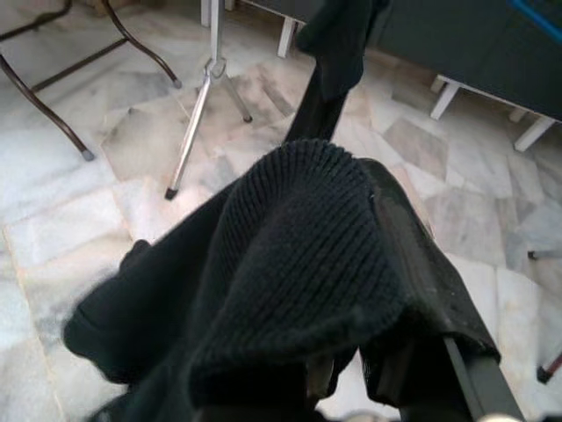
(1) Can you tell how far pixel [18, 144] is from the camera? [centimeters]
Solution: 96.9 cm
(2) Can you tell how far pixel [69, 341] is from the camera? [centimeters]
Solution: 14.0 cm
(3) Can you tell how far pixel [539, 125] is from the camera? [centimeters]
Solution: 135.1 cm
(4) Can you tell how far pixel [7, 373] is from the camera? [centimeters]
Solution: 66.2 cm
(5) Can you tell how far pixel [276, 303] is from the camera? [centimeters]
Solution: 6.9 cm
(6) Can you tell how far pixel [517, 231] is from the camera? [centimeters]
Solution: 116.4 cm
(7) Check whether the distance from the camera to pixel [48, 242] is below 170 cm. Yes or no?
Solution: Yes
